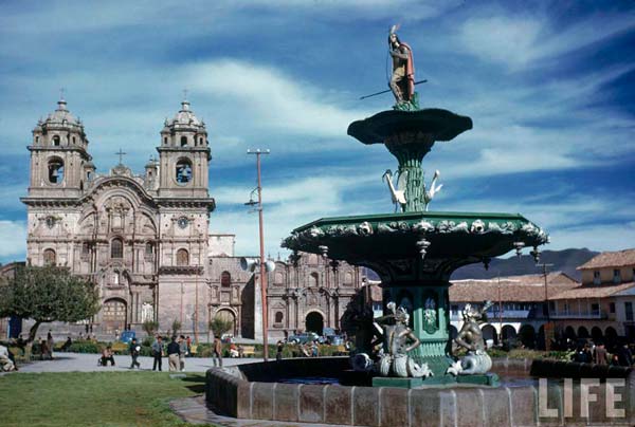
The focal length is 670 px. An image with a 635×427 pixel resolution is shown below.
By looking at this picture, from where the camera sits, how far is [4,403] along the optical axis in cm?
1245

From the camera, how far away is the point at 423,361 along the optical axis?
11.0m

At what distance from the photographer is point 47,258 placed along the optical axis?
53531 mm

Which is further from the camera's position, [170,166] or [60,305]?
[170,166]

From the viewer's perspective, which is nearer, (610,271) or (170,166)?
(610,271)

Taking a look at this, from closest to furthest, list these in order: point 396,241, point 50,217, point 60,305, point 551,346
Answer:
1. point 396,241
2. point 60,305
3. point 551,346
4. point 50,217

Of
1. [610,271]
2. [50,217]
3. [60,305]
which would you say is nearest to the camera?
[60,305]

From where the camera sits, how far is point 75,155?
54.6 m

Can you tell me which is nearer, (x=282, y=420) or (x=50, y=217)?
(x=282, y=420)

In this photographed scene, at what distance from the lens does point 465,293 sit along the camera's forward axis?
170 ft

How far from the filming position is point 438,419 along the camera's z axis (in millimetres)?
8039

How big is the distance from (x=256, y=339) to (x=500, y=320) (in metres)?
19.7

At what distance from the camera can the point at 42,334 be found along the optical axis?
50125mm

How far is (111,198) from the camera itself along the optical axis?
181 ft

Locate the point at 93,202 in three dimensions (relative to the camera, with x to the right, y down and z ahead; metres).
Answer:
(-18.49, -0.92, 54.94)

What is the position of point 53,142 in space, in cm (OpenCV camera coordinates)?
(-2183, -591, 5500)

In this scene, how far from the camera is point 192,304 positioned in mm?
53844

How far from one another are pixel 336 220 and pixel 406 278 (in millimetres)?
1866

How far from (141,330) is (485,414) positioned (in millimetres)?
47993

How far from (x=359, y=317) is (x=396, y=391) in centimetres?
379

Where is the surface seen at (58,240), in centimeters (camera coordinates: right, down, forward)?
(-2090, 218, 5372)

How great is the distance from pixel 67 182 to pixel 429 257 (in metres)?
48.3

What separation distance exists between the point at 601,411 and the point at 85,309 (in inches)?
1073
